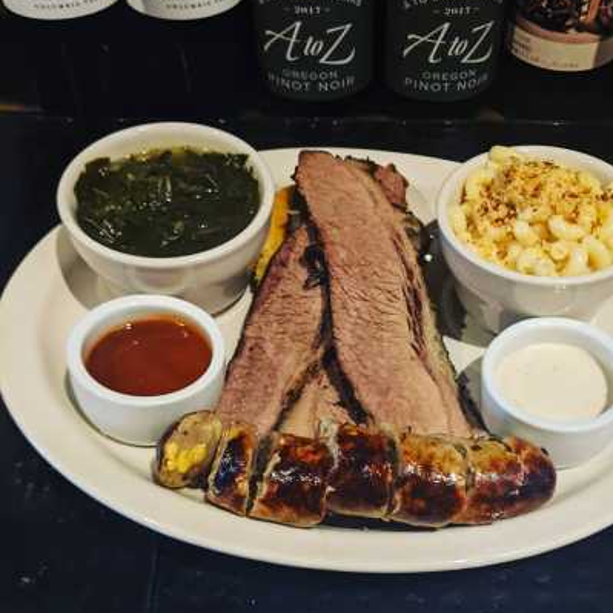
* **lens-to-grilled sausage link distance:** 0.601m
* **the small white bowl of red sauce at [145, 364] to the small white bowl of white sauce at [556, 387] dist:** 0.196m
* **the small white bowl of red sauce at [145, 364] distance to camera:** 0.650m
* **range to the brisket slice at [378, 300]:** 0.694m
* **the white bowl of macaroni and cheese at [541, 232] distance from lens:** 0.681m
